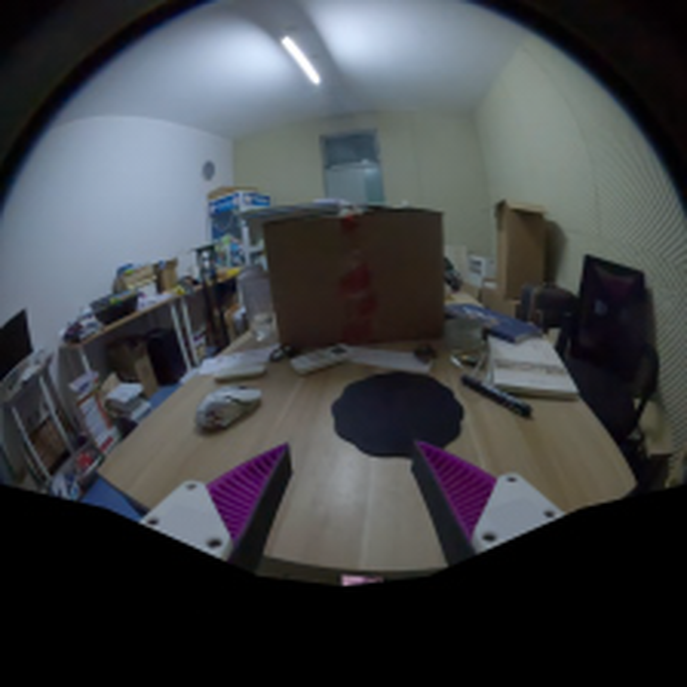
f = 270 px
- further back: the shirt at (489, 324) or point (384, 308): No shirt in this image.
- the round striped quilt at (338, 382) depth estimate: Not found.
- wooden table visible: Yes.
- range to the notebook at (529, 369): 0.42 meters.
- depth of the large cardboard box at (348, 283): 0.60 meters.
